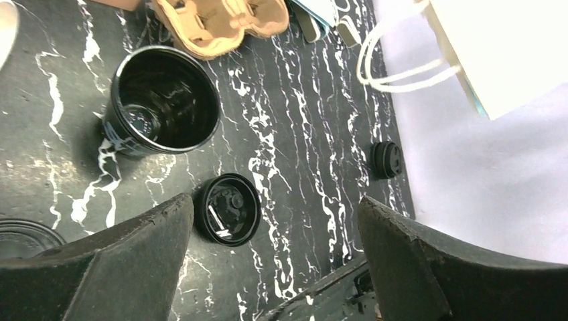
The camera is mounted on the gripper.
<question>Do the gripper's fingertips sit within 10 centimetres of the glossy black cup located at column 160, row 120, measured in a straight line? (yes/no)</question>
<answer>No.</answer>
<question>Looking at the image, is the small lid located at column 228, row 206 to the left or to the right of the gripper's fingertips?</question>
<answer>Left.</answer>
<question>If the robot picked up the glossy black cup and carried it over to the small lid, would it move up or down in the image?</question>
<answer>Down.</answer>
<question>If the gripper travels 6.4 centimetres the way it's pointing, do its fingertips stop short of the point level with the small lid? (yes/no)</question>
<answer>Yes.</answer>
